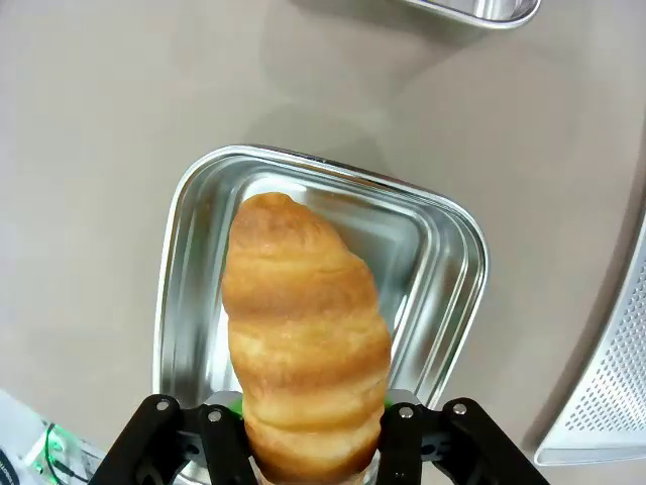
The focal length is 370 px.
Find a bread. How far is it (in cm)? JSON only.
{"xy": [310, 338], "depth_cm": 8.9}
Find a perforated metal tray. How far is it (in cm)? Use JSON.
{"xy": [600, 426], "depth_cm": 21.5}
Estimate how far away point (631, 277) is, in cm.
18.0
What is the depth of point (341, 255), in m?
0.099
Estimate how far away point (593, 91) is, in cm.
15.5
